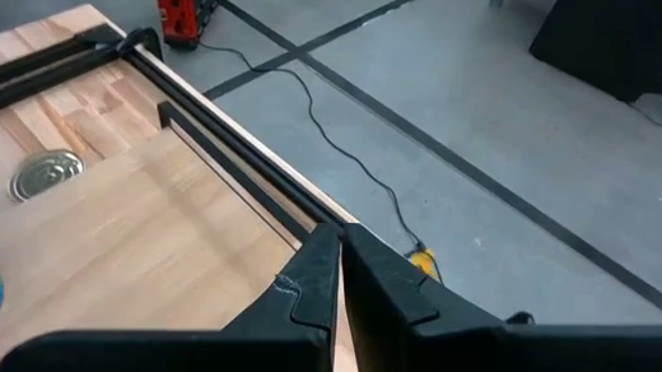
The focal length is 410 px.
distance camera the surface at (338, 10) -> Somewhere near 98.4 in.
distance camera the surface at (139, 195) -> Somewhere near 13.7 in.
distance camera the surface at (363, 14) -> Somewhere near 98.4 in.
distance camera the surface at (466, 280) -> Somewhere near 58.1 in.
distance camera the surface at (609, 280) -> Somewhere near 60.6 in.
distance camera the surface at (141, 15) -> Somewhere near 85.5 in.
